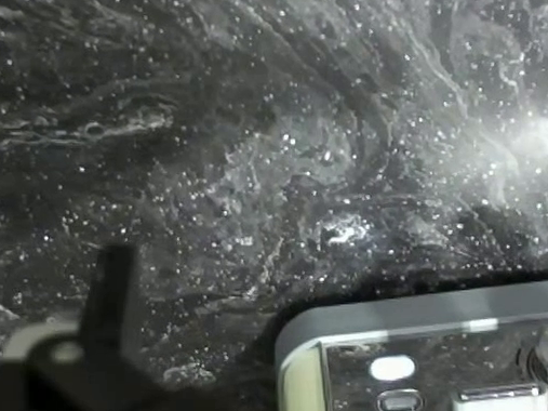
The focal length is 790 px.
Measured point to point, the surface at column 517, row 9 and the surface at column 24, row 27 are 0.17 meters apart.
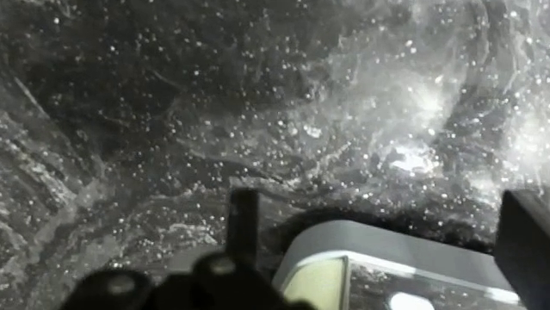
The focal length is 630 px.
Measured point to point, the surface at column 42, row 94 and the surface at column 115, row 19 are 0.05 meters apart.
